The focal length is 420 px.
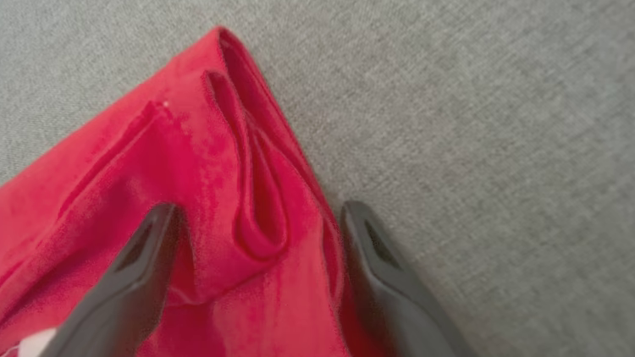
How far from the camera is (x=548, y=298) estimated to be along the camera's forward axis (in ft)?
0.246

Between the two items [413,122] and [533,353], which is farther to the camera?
[413,122]

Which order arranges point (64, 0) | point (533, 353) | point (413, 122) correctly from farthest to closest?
point (64, 0)
point (413, 122)
point (533, 353)

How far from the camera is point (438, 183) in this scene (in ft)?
0.285

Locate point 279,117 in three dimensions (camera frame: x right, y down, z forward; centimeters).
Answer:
(-1.0, -1.5, 10.4)

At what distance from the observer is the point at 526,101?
0.087 metres

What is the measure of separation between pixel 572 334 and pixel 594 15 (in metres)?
0.062

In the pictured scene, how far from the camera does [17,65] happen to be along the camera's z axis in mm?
159

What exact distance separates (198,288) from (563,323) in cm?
7.3

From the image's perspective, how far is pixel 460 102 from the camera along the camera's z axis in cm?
9.1

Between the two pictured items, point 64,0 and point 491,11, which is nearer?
point 491,11

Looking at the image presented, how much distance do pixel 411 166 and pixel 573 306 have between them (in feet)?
0.125

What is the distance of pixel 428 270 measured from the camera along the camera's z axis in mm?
82

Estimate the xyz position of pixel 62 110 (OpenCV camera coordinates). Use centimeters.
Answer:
(-8.8, -2.4, 13.6)

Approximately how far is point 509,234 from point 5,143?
0.543 feet

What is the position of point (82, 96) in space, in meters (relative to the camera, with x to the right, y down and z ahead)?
(-0.080, -0.028, 0.135)

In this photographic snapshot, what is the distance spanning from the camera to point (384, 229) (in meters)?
0.086

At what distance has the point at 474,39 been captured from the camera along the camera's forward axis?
0.095 meters

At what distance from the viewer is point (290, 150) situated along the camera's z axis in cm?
10.0

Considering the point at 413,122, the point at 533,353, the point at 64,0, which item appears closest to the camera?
the point at 533,353

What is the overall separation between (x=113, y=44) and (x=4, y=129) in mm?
56

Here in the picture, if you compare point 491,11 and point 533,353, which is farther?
point 491,11

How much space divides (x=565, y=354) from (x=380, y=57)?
0.231ft
